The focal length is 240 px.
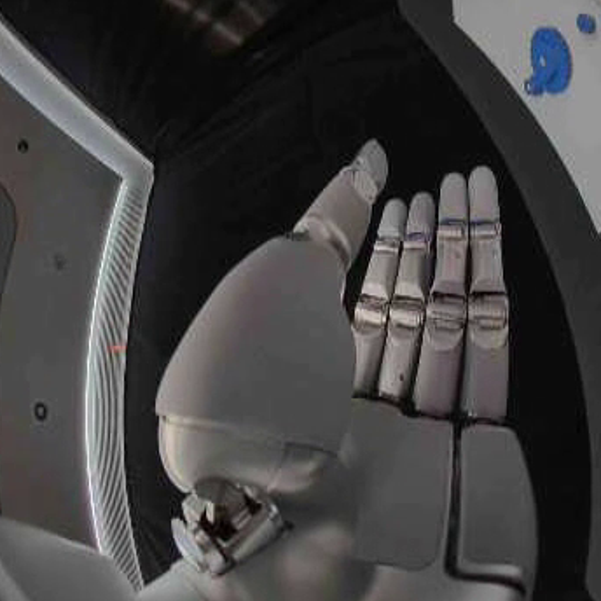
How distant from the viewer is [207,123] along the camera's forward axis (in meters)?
1.241

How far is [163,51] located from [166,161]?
2.237 feet

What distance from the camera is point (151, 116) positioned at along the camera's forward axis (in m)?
1.121

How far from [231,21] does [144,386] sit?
164.9cm

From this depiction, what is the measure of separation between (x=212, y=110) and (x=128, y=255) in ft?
3.035

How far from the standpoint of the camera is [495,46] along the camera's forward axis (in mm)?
193

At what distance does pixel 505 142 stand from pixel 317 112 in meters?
0.754

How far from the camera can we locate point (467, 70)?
31.0cm

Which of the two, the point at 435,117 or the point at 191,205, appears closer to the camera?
the point at 435,117

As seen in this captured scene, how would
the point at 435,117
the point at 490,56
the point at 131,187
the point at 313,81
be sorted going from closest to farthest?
the point at 490,56 < the point at 435,117 < the point at 313,81 < the point at 131,187

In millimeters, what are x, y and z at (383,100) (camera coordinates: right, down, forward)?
(296, -582, 704)

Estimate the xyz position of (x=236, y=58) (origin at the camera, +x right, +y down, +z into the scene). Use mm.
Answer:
(-366, -989, 957)

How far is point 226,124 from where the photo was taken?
1.138 m

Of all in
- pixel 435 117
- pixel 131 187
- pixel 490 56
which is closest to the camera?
pixel 490 56

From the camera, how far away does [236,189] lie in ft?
3.353

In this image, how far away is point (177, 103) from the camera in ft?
3.630

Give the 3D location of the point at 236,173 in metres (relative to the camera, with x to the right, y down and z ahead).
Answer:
(-0.309, -0.468, 1.036)

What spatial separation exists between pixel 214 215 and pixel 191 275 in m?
0.258

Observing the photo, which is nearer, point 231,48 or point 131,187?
point 231,48

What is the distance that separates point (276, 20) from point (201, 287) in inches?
43.08

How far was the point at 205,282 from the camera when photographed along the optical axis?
105.4cm

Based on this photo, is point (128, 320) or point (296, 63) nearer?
point (296, 63)

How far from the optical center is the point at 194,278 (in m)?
1.097
